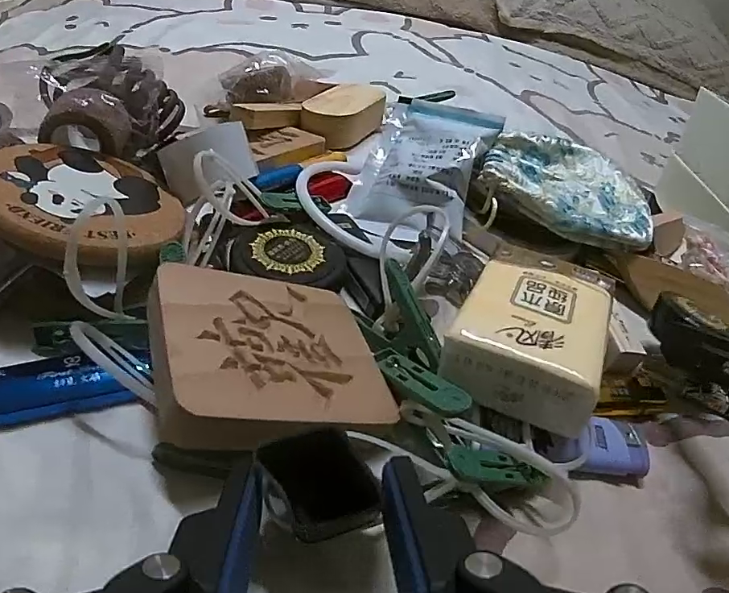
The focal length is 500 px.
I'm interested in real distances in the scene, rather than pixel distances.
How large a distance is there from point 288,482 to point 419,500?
0.030m

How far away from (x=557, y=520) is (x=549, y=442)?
0.089 feet

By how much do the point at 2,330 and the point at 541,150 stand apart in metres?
0.289

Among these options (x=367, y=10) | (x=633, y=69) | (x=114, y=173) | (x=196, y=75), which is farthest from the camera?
(x=633, y=69)

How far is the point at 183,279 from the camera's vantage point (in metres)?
0.150

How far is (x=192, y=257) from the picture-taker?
186mm

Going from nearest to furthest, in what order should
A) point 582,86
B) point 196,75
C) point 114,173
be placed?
point 114,173 → point 196,75 → point 582,86

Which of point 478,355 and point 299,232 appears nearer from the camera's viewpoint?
point 478,355

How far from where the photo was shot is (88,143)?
20.6 cm

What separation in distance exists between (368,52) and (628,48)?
0.660 metres

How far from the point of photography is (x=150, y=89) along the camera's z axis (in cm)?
24.0

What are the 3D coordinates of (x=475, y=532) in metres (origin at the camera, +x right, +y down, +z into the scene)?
(0.036, 0.071, 0.137)

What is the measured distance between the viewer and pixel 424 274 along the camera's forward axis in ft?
0.629

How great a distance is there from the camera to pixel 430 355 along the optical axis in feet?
0.568

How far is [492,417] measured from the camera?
161 mm

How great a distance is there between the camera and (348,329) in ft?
0.576

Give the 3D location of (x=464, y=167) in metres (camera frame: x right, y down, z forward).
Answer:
(0.052, -0.066, 0.246)

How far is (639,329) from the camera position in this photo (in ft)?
0.775

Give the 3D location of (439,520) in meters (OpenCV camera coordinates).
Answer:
(0.016, 0.044, 0.091)

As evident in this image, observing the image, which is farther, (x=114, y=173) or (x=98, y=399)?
(x=114, y=173)

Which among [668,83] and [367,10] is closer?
[367,10]

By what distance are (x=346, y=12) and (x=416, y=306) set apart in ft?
2.153

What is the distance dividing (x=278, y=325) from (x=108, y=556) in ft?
0.289
